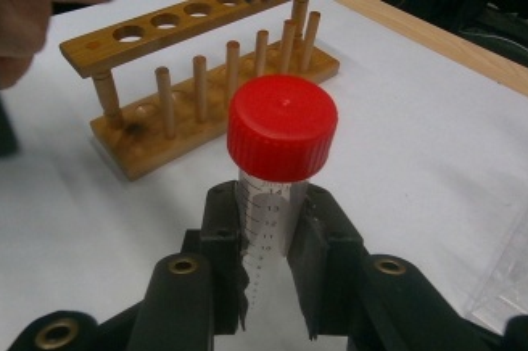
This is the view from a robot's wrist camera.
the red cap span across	1.6 cm
